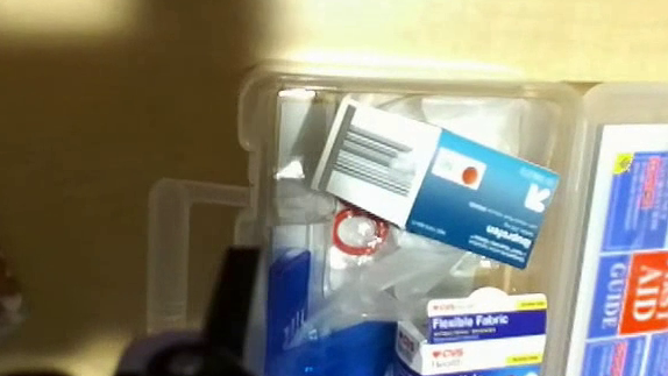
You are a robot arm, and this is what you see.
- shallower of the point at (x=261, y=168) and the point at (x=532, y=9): The point at (x=261, y=168).
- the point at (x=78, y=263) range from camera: 46.4 centimetres.
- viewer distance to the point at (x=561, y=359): 50.3 centimetres.
